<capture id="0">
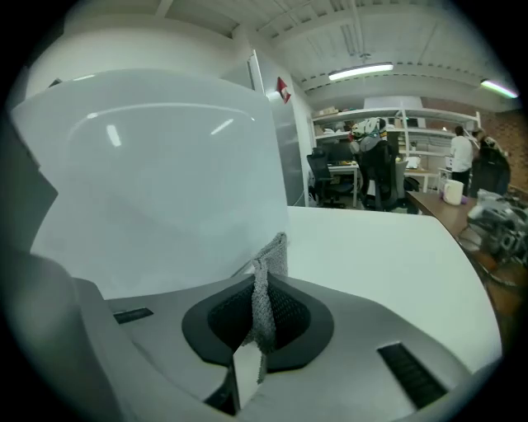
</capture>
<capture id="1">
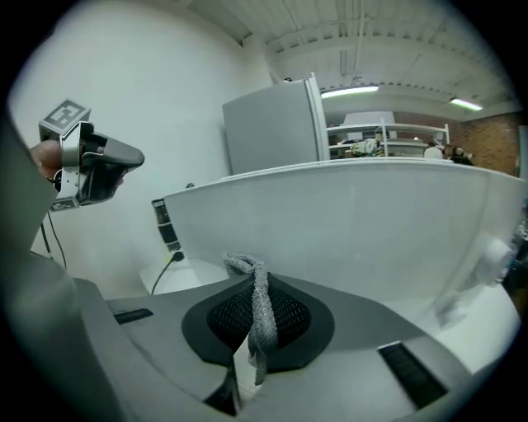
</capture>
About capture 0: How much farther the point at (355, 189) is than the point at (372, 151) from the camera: 52 inches.
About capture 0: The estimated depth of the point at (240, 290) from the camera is 3 inches.
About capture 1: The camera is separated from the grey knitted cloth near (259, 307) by 3 inches.
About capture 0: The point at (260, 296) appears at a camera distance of 3 inches.
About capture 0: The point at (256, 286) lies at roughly 3 inches from the camera.
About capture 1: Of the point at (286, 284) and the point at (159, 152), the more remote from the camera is the point at (159, 152).
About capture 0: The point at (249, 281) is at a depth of 3 inches.
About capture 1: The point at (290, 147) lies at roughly 25 inches from the camera.
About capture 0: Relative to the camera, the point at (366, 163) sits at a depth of 41 inches.
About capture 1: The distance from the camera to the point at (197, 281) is 12 inches.
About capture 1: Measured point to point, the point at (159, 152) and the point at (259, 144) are 21 inches apart.
